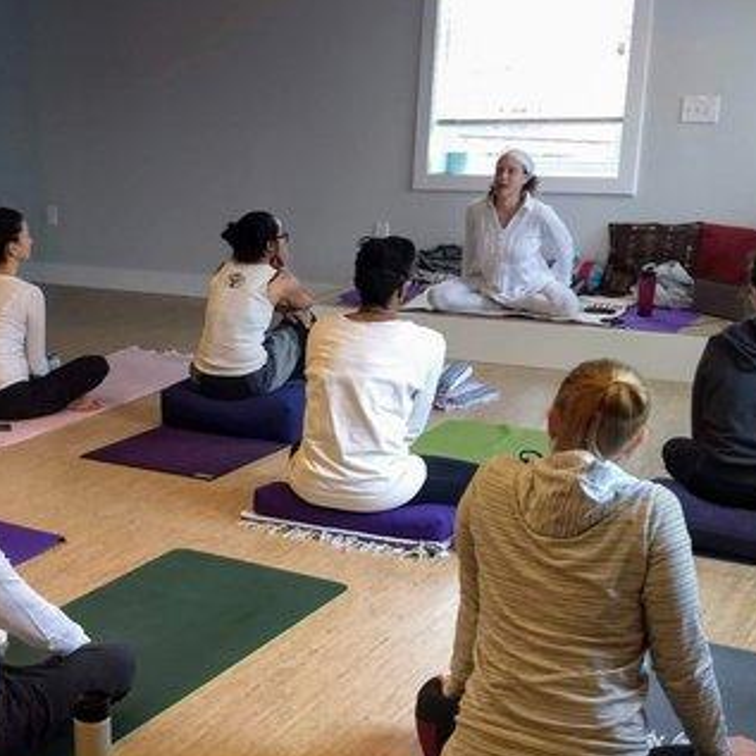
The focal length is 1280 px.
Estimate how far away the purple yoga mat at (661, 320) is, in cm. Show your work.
Endpoints: (620, 318), (696, 321)
Physical span ≈ 35.1 cm
Span in pixels = √((696 - 620)² + (321 - 318)²) = 76 px
Depth = focal length × physical span / span in pixels = 1280 × 35.1 / 76 = 591.2 cm
